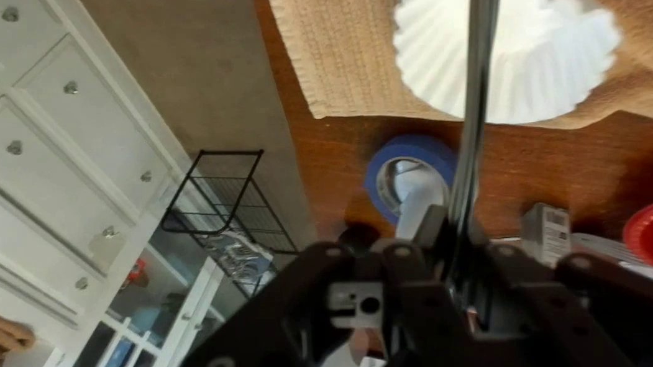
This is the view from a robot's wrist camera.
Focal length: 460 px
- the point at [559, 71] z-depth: 0.3 m
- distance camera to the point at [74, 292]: 1.5 m
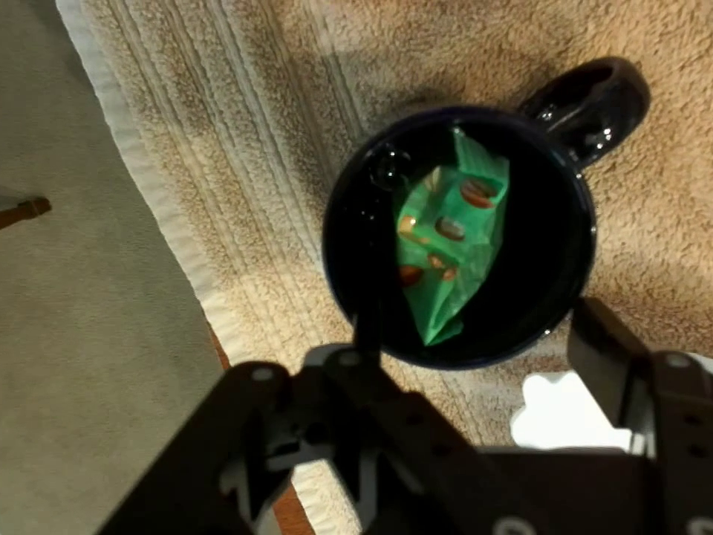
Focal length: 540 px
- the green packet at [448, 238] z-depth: 0.2 m
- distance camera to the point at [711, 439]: 0.1 m
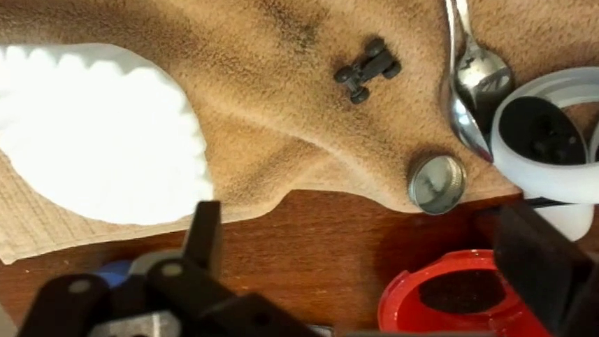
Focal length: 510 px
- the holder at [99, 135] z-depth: 0.3 m
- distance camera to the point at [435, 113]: 0.4 m
